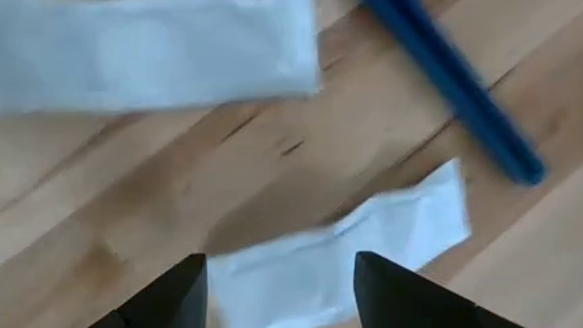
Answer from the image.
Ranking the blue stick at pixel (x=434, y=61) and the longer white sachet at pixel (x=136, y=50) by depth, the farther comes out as the blue stick.
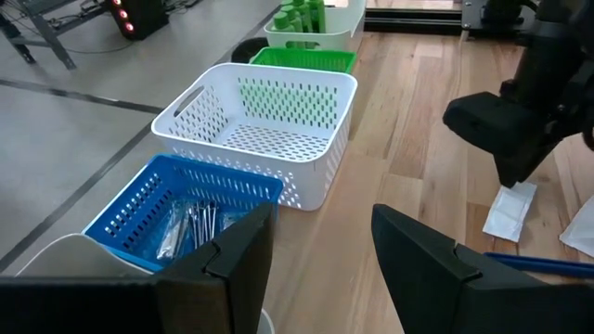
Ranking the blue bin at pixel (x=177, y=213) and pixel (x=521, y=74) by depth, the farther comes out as the blue bin at pixel (x=177, y=213).
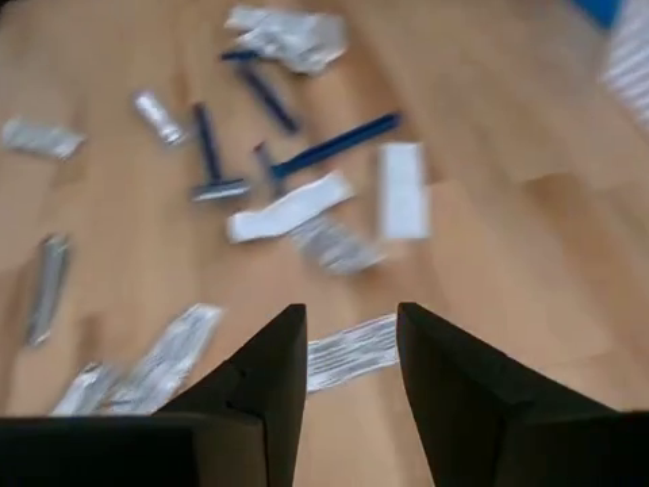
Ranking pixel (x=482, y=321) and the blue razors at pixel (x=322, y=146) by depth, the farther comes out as the blue razors at pixel (x=322, y=146).
